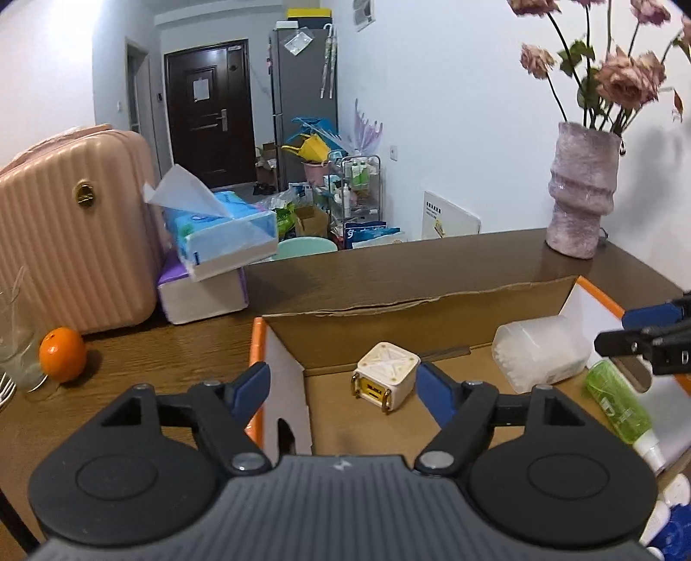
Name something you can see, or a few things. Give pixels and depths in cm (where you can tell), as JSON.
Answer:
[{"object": "green bottle", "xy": [617, 408]}, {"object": "white charger cube", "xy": [386, 381], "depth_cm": 23.1}, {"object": "cardboard box", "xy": [432, 297]}]

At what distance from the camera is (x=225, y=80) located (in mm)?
3476

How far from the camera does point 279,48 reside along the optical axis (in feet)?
7.047

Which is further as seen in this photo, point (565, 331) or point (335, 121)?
point (335, 121)

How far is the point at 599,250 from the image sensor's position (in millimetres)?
511

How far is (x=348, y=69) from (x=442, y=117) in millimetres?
1382

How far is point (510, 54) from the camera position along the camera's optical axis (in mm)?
707

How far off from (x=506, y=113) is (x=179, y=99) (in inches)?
167.17

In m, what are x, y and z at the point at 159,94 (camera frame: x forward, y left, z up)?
(3.152, 2.410, 2.535)

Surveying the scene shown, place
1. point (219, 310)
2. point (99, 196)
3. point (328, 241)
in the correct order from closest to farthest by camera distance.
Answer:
point (99, 196), point (219, 310), point (328, 241)

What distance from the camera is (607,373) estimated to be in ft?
0.712

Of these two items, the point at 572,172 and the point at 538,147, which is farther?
the point at 538,147

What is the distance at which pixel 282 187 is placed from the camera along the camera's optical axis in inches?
115.34

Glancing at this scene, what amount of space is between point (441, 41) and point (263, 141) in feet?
11.670

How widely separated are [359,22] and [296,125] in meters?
1.081

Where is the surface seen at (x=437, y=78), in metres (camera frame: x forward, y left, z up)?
(1.124, -0.401, 0.894)

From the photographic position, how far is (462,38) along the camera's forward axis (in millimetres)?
882

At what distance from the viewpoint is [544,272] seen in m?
0.440
